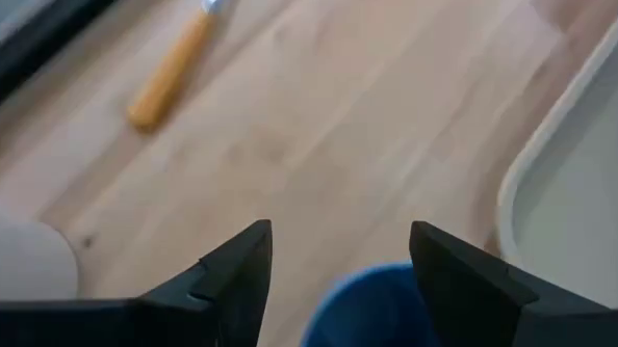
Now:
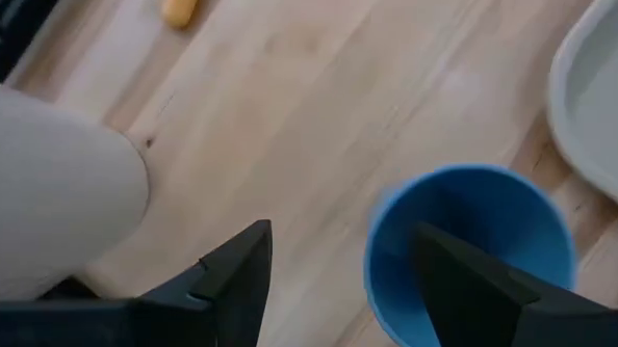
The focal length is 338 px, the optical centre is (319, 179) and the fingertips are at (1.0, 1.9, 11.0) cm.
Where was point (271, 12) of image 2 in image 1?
[240, 119]
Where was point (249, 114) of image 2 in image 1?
[205, 217]
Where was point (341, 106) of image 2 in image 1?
[303, 215]
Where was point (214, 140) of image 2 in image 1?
[163, 243]
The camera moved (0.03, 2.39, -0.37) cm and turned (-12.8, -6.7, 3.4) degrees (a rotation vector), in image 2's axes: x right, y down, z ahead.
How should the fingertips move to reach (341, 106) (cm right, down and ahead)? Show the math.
Same point in image 1: (303, 215)
Lens distortion: small
Without the rotation = (303, 215) rotated by (12.8, 6.7, -3.4) degrees = (343, 139)
Disparity in y = 139 - 106 = 33 px
Pixels from centre = 139 - 179 = -40 px
Depth = (focal length · move down - pixels from centre · move ahead) / disparity = (338 · 2.39 - (-40) · (-0.37)) / 33 = (807.82 - 14.8) / 33 = 793.02 / 33 = 24.0 cm
Right of the camera = (x - centre x) · depth / focal length = (341 - 319) · 24.0 / 338 = 1.6 cm
Down from the camera = (y - centre y) · depth / focal length = (106 - 179) · 24.0 / 338 = -5.2 cm
From the fingertips = (right, down, depth) - fingertips = (1.6, -5.2, 24.0) - (1.0, 1.9, 11.0) = (0.6, -7.1, 13.0) cm
Between the fingers? no
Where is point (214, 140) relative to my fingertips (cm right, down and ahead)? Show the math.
Same point in image 1: (163, 243)
Lens distortion: small
Without the rotation = (163, 243) rotated by (12.8, 6.7, -3.4) degrees = (213, 173)
Disparity in y = 173 - 140 = 33 px
Pixels from centre = 173 - 179 = -6 px
Depth = (focal length · move down - pixels from centre · move ahead) / disparity = (338 · 2.39 - (-6) · (-0.37)) / 33 = (807.82 - 2.22) / 33 = 805.6 / 33 = 24.4 cm
Right of the camera = (x - centre x) · depth / focal length = (214 - 319) · 24.4 / 338 = -7.6 cm
Down from the camera = (y - centre y) · depth / focal length = (140 - 179) · 24.4 / 338 = -2.8 cm
From the fingertips = (right, down, depth) - fingertips = (-7.6, -2.8, 24.4) - (1.0, 1.9, 11.0) = (-8.6, -4.7, 13.4) cm
Between the fingers? no
